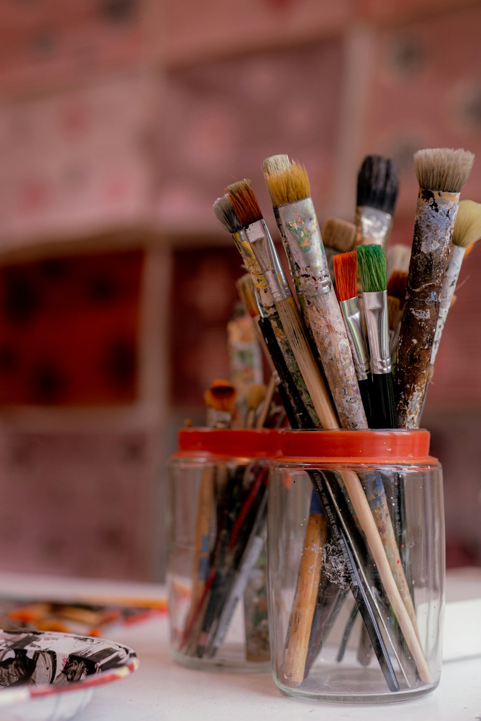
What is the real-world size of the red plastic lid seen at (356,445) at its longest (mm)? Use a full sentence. End to end, the red plastic lid seen at (356,445) spans about 71 millimetres.
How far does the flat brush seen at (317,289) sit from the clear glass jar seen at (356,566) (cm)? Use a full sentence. distance from the clear glass jar seen at (356,566) to the flat brush seen at (317,289) is roughly 13.4 centimetres
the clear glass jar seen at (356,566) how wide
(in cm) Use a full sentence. A grasp on the clear glass jar seen at (356,566) requires a jaw opening of about 8.5 centimetres.
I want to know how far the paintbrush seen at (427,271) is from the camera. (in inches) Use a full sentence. In camera coordinates, the paintbrush seen at (427,271) has a depth of 22.2 inches.
